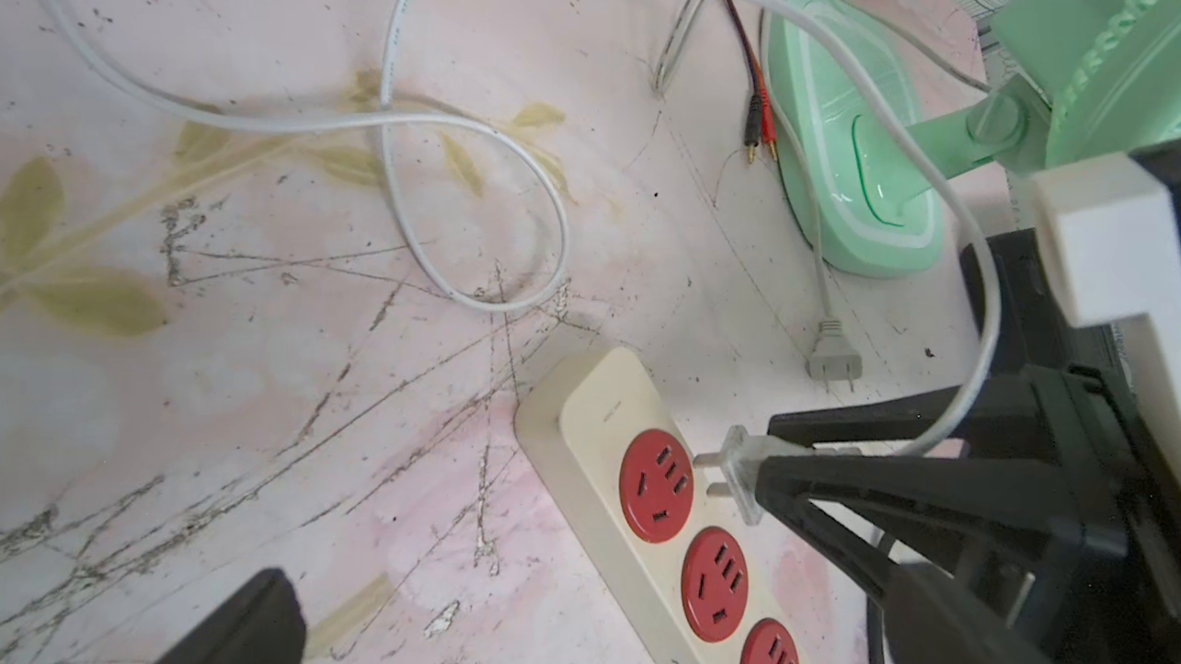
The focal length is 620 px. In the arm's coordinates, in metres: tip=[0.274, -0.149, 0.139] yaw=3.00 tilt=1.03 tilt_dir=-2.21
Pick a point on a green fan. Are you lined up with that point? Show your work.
Green fan: pixel (872, 173)
Where the gripper would land, going straight down: (339, 559)
Offset right in the image ≈ 0.310 m
Offset up in the image ≈ 0.212 m
Image right, in the arm's axes = (cos(yaw), sin(yaw)) = (cos(3.00), sin(3.00)) = (-0.990, 0.141)
Image up, in the arm's axes = (-sin(yaw), cos(yaw)) = (-0.141, -0.990)
Move = offset right × image right + offset up × image up = 0.310 × (-0.990, 0.141) + 0.212 × (-0.141, -0.990) = (-0.337, -0.166) m
New position = tip + move = (0.274, -0.149) + (-0.337, -0.166) = (-0.063, -0.315) m
Distance to move = √((-0.337)² + (-0.166)²) = 0.376 m
Lined up (within 0.02 m)? 0.376 ≥ 0.02, so no
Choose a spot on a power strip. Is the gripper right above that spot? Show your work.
Power strip: pixel (589, 396)
Where the gripper would land, going straight down: (339, 559)
Offset right in the image ≈ 0.068 m
Offset up in the image ≈ 0.048 m
Image right, in the arm's axes = (cos(yaw), sin(yaw)) = (cos(3.00), sin(3.00)) = (-0.990, 0.141)
Image up, in the arm's axes = (-sin(yaw), cos(yaw)) = (-0.141, -0.990)
Move = offset right × image right + offset up × image up = 0.068 × (-0.990, 0.141) + 0.048 × (-0.141, -0.990) = (-0.074, -0.038) m
New position = tip + move = (0.274, -0.149) + (-0.074, -0.038) = (0.200, -0.187) m
Distance to move = √((-0.074)² + (-0.038)²) = 0.083 m
Lined up (within 0.02 m)? 0.083 ≥ 0.02, so no
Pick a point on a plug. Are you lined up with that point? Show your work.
Plug: pixel (739, 474)
Where the gripper would land, going straight down: (339, 559)
Offset right in the image ≈ 0.107 m
Offset up in the image ≈ 0.023 m
Image right, in the arm's axes = (cos(yaw), sin(yaw)) = (cos(3.00), sin(3.00)) = (-0.990, 0.141)
Image up, in the arm's axes = (-sin(yaw), cos(yaw)) = (-0.141, -0.990)
Move = offset right × image right + offset up × image up = 0.107 × (-0.990, 0.141) + 0.023 × (-0.141, -0.990) = (-0.109, -0.008) m
New position = tip + move = (0.274, -0.149) + (-0.109, -0.008) = (0.165, -0.157) m
Distance to move = √((-0.109)² + (-0.008)²) = 0.109 m
Lined up (within 0.02 m)? 0.109 ≥ 0.02, so no
